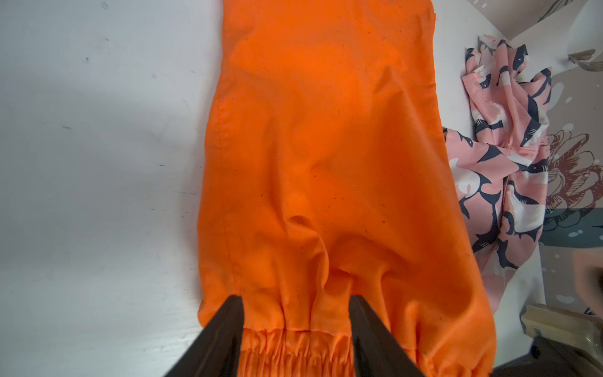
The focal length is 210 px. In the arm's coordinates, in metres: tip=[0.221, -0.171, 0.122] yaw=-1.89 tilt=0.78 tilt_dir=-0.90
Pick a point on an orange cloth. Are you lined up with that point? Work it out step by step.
Orange cloth: pixel (329, 216)
Going straight down, the gripper lands at: (248, 267)
Gap right in the picture ≈ 0.080 m
Gap up in the picture ≈ 0.039 m
Picture right, in the arm's axes = (cos(yaw), sin(yaw)) = (cos(-1.89), sin(-1.89)) = (-0.314, -0.949)
Picture up, in the arm's axes = (-sin(yaw), cos(yaw)) = (0.949, -0.314)
Move = gap right × picture right + gap up × picture up = 0.080 × (-0.314, -0.949) + 0.039 × (0.949, -0.314) = (0.012, -0.088) m
Goal = tip + move = (0.221, -0.171) + (0.012, -0.088) = (0.233, -0.259) m
Length of the move = √(0.012² + (-0.088)²) = 0.089 m
Lined up (within 0.02 m)? 0.089 ≥ 0.02, so no
